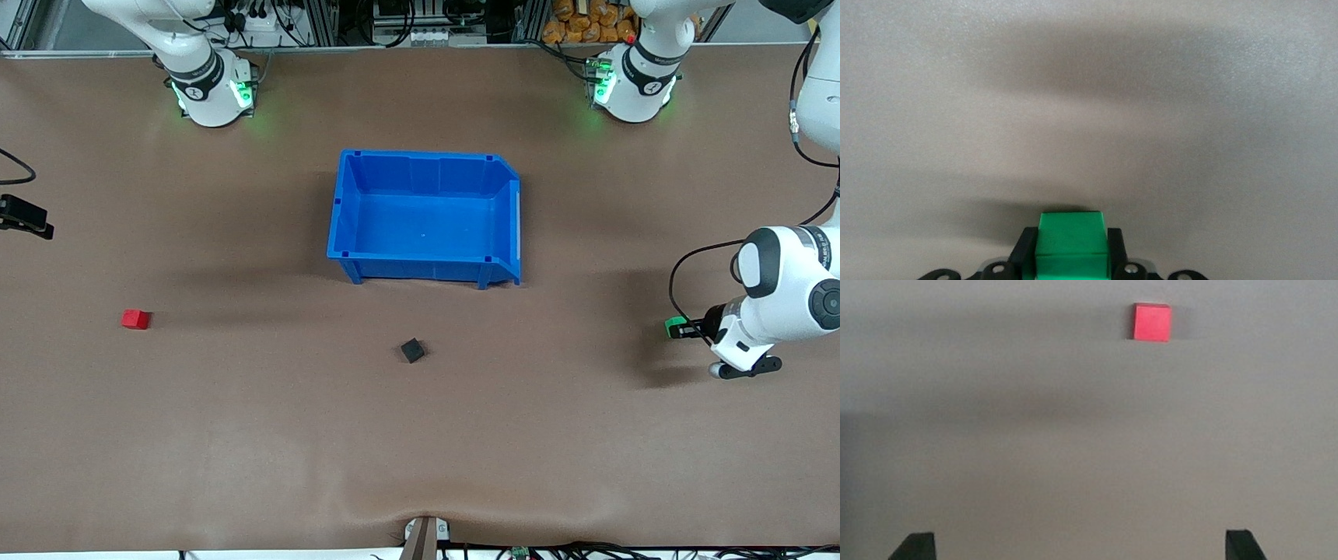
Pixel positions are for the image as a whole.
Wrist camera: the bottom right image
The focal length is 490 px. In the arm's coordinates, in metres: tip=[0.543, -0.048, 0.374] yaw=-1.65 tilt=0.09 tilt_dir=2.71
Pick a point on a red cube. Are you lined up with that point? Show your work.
Red cube: at (1149, 321)
Where the gripper would land: (1110, 346)
Gap right in the picture ≈ 0.041 m
Gap up in the picture ≈ 0.031 m
Picture right, in the arm's axes = (cos(yaw), sin(yaw)) = (cos(-1.65), sin(-1.65)) = (-0.079, -0.997)
Picture up, in the arm's axes = (-sin(yaw), cos(yaw)) = (0.997, -0.079)
Move = gap right × picture right + gap up × picture up = 0.041 × (-0.079, -0.997) + 0.031 × (0.997, -0.079) = (0.028, -0.043) m
New position = tip + move = (0.543, -0.048) + (0.028, -0.043) = (0.571, -0.091) m
Length of the move = √(0.028² + (-0.043)²) = 0.051 m
Lined up (within 0.02 m)? 0.051 ≥ 0.02, so no
